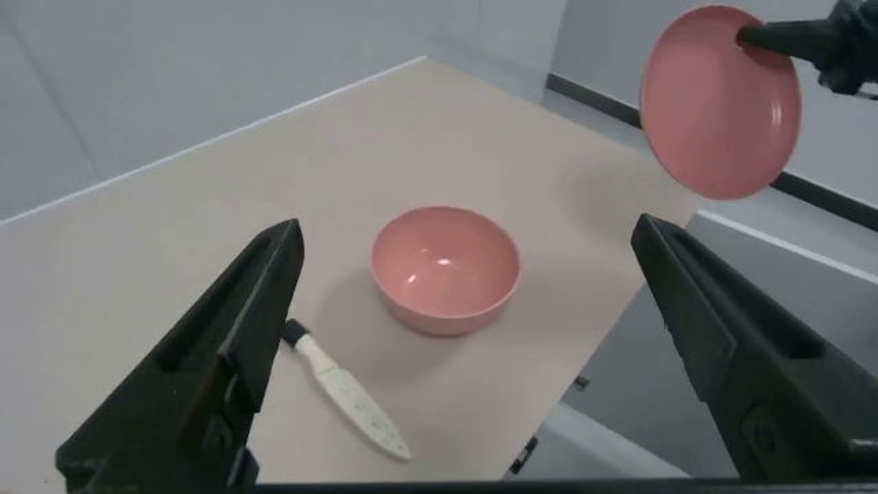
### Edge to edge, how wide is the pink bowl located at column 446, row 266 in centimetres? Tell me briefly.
About 14.8 centimetres across.

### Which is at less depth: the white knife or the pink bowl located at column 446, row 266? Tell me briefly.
I'd say the white knife.

